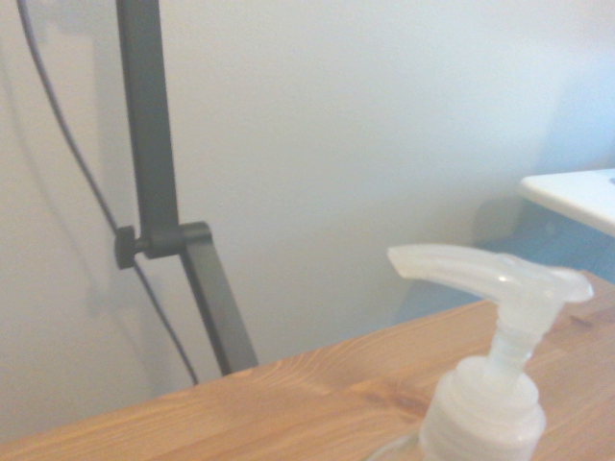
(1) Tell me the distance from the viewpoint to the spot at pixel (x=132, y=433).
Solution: The depth is 0.310 metres.
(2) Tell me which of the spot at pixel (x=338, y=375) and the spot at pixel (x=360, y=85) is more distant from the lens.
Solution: the spot at pixel (x=360, y=85)
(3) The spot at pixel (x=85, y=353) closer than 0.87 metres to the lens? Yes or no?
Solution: yes
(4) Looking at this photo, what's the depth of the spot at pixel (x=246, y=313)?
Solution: Approximately 0.782 metres.
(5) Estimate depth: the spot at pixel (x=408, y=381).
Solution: Roughly 0.398 metres from the viewpoint.
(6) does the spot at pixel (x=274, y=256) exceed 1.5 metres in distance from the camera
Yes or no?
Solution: no
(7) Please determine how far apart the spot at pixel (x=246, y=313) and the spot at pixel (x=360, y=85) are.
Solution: Somewhere around 0.333 metres.
